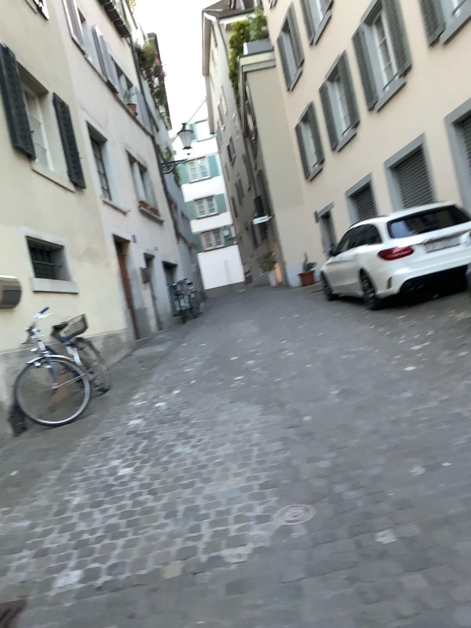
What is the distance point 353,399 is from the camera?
387 cm

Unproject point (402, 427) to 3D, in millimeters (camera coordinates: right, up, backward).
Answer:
(1013, -722, -3160)

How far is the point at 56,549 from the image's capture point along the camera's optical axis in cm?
259

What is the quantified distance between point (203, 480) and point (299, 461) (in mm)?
559

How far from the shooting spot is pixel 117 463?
355 centimetres

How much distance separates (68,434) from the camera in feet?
14.7

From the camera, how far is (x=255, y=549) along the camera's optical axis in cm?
221

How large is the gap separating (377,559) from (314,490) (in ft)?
2.13

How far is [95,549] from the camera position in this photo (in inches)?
98.5

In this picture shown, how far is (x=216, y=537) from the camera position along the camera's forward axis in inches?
93.3

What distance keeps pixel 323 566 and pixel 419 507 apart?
0.53m

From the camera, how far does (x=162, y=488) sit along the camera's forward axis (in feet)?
9.88

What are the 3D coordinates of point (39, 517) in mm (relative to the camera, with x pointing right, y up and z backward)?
(-1113, -1200, -2988)

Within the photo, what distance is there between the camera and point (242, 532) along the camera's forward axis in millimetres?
2363

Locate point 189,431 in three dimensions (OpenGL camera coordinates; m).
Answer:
(-0.34, -0.94, -3.94)
